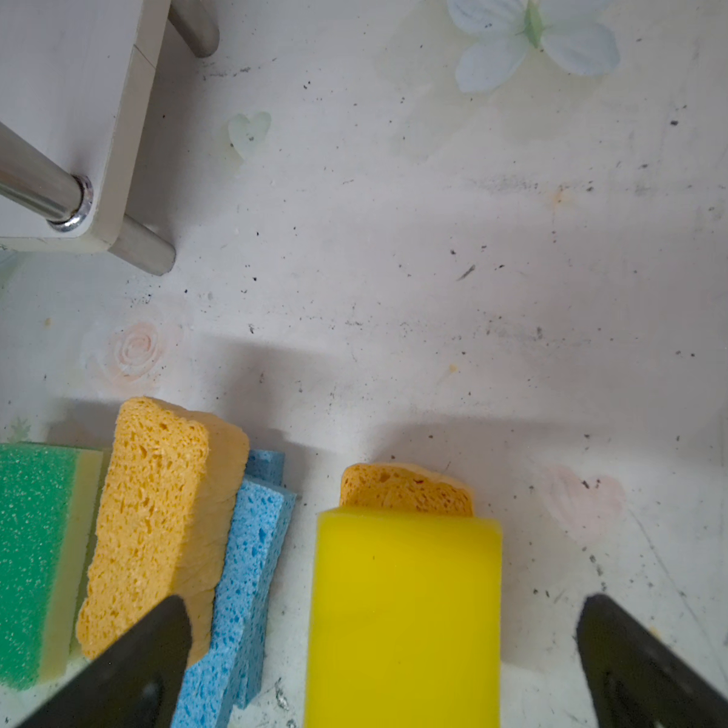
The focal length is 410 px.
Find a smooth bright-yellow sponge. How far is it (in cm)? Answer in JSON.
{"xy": [405, 602], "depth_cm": 14.8}
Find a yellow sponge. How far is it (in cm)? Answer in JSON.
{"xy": [179, 453], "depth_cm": 18.4}
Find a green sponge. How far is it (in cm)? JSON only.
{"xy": [37, 483], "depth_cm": 22.5}
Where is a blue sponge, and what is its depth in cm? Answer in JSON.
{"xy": [223, 680], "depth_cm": 19.3}
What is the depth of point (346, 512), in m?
0.163
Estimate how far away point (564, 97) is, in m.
0.226
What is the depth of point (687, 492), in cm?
18.3
